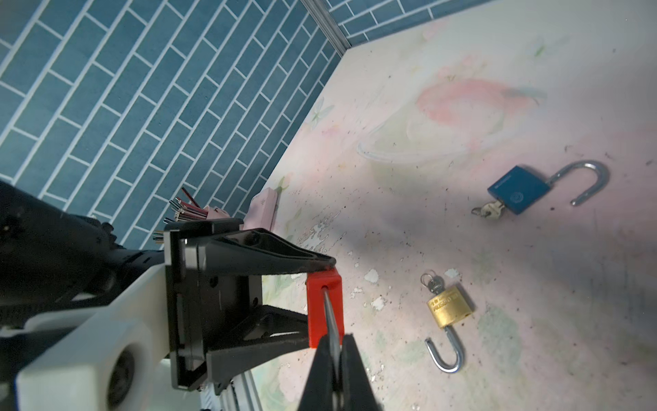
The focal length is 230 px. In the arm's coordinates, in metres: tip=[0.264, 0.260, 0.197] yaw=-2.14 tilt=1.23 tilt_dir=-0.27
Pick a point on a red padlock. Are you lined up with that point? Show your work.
Red padlock: pixel (322, 278)
Going straight down, the gripper lands at: (463, 377)
Offset right in the picture ≈ -0.018 m
Offset up in the picture ≈ 0.037 m
Picture right, in the arm's axes = (cos(yaw), sin(yaw)) = (cos(-2.14), sin(-2.14)) = (-0.539, -0.842)
Picture up, in the arm's axes = (-sin(yaw), cos(yaw)) = (0.842, -0.539)
Move = offset right * picture right + offset up * picture up = -0.018 * (-0.539, -0.842) + 0.037 * (0.842, -0.539) = (0.041, -0.005) m
New position = tip + move = (0.264, 0.260) + (0.041, -0.005) = (0.305, 0.255) m
Distance to move = sqrt(0.041^2 + (-0.005)^2) = 0.041 m
Lined up (within 0.02 m)? 0.041 >= 0.02, so no
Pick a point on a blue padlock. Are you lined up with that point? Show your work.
Blue padlock: pixel (518, 189)
Going straight down, the gripper lands at: (463, 377)
Offset right in the picture ≈ 0.104 m
Offset up in the picture ≈ 0.140 m
Picture right, in the arm's axes = (cos(yaw), sin(yaw)) = (cos(-2.14), sin(-2.14)) = (-0.539, -0.842)
Picture up, in the arm's axes = (-sin(yaw), cos(yaw)) = (0.842, -0.539)
Move = offset right * picture right + offset up * picture up = 0.104 * (-0.539, -0.842) + 0.140 * (0.842, -0.539) = (0.062, -0.163) m
New position = tip + move = (0.264, 0.260) + (0.062, -0.163) = (0.326, 0.097) m
Distance to move = sqrt(0.062^2 + (-0.163)^2) = 0.174 m
Lined up (within 0.02 m)? 0.174 >= 0.02, so no
